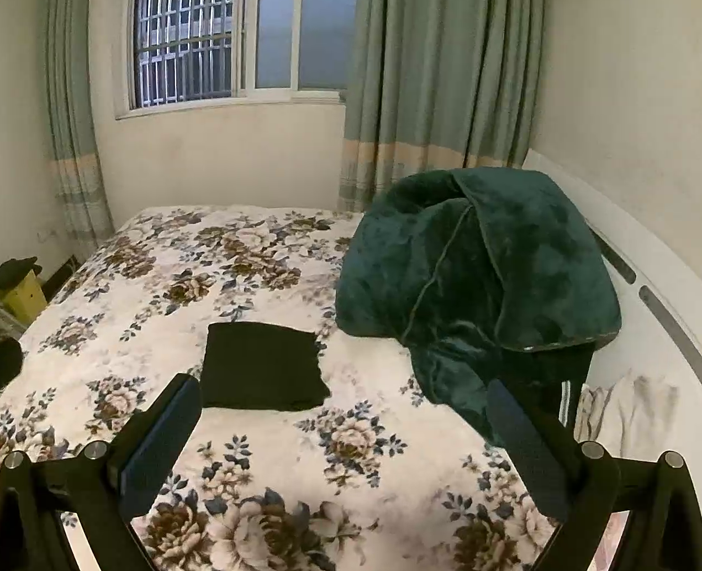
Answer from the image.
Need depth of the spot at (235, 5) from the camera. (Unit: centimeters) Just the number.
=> 122.3
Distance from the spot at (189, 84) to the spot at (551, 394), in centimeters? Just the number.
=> 213.0
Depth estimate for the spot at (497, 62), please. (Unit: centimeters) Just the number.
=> 118.0
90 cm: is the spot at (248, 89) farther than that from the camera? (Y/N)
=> Y
